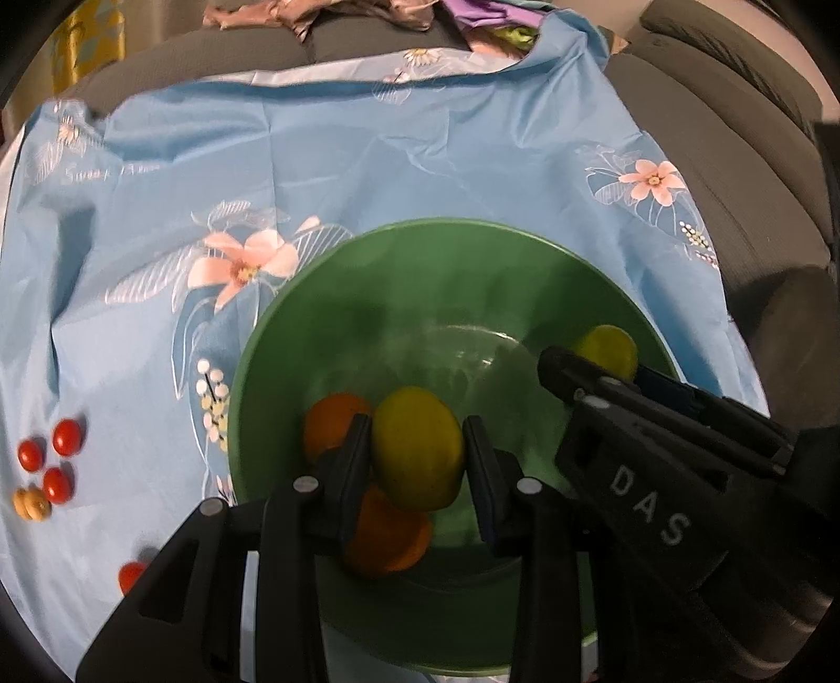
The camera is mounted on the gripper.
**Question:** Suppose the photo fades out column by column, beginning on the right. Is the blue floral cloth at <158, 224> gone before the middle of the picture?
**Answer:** no

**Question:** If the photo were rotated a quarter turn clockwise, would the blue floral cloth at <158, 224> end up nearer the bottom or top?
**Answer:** top

